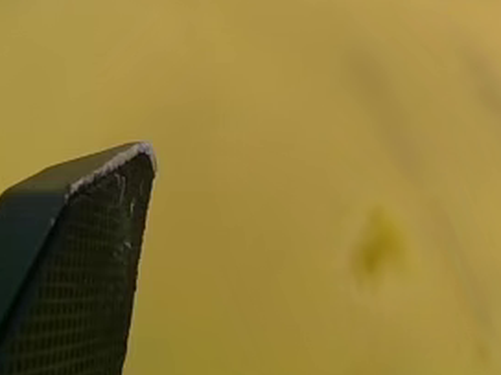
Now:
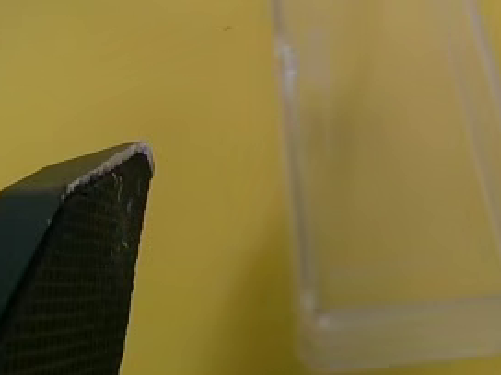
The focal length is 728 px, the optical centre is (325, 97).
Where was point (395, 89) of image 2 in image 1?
out of view
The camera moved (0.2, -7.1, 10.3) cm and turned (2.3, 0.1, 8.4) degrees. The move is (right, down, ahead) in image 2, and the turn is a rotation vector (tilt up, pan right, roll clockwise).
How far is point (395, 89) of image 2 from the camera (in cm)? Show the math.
In image 1: out of view, so can't triangulate
Depth by eye ≈ 15.4 cm
